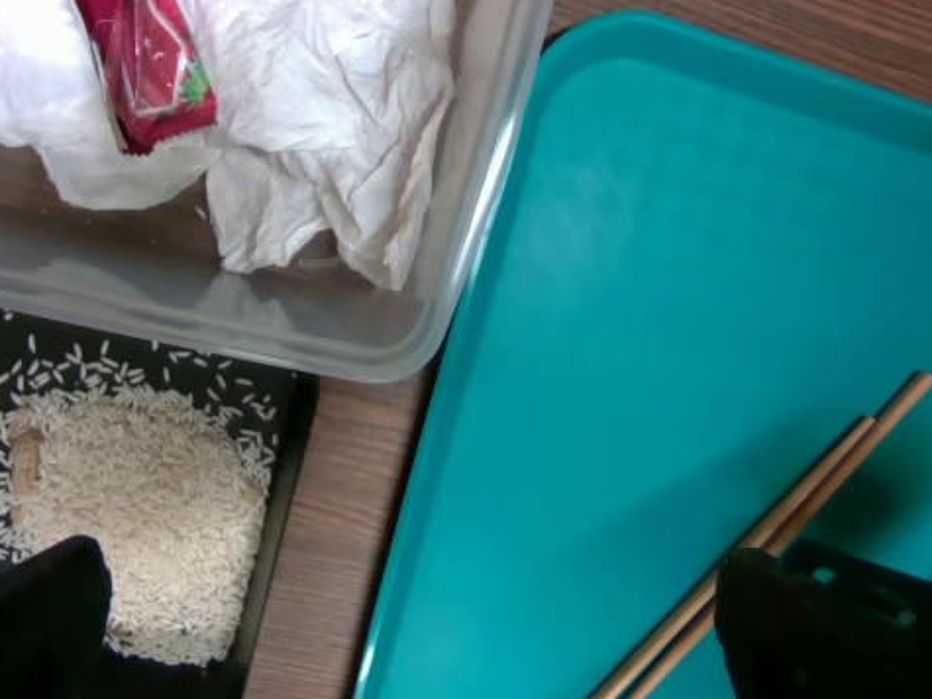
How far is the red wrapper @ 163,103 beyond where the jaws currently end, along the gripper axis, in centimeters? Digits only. 16.3
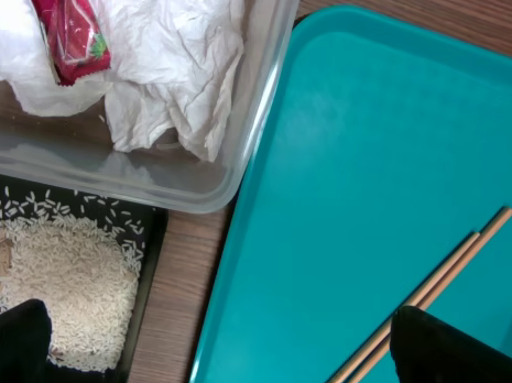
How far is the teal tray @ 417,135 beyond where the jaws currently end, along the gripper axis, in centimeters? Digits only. 20.9
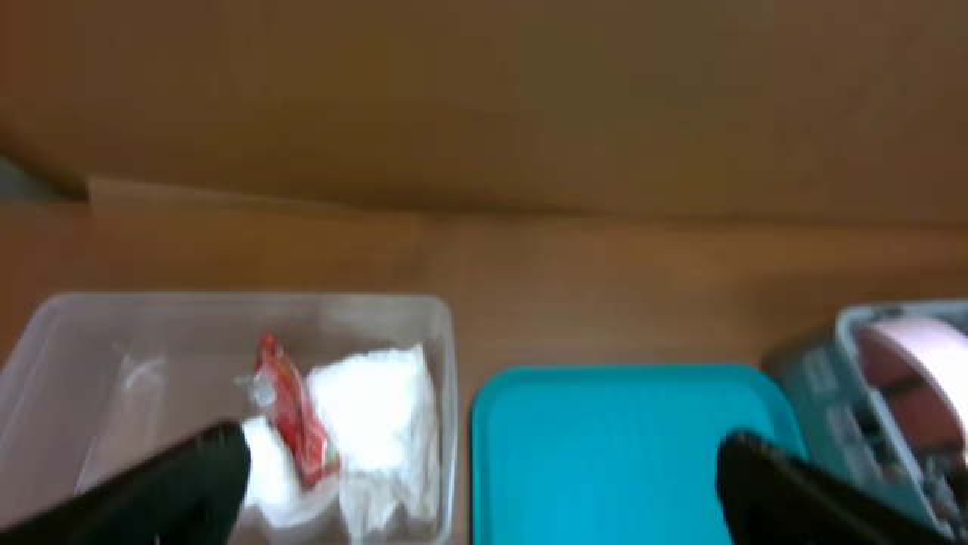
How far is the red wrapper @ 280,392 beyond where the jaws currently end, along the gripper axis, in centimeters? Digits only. 26.0
